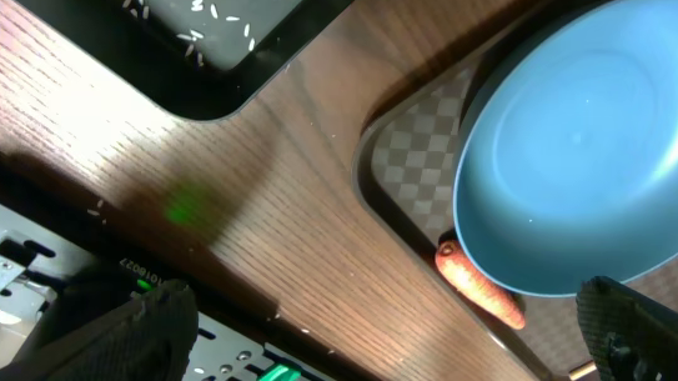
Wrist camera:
Which direction, left or right, would a camera pan that heads toward the small pale blue bowl @ <621, 133>?
a: right
b: left
a

To back away from the small pale blue bowl @ <621, 133>, should the gripper move toward the right or left side of the image?
a: left
b: right
a

